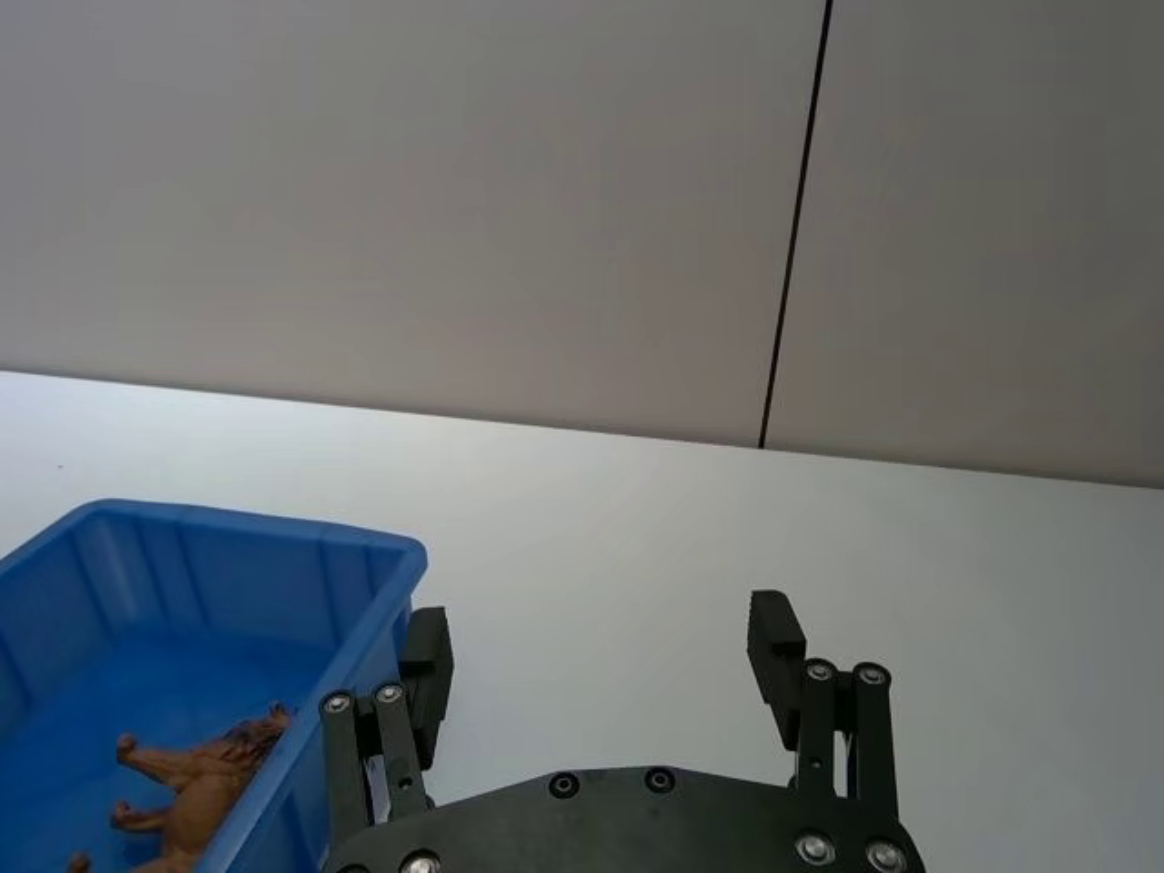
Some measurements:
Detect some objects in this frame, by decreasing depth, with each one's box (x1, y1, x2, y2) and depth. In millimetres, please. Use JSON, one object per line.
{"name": "blue plastic bin", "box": [0, 500, 427, 873], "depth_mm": 369}
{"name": "brown toy lion", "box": [67, 704, 291, 873], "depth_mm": 263}

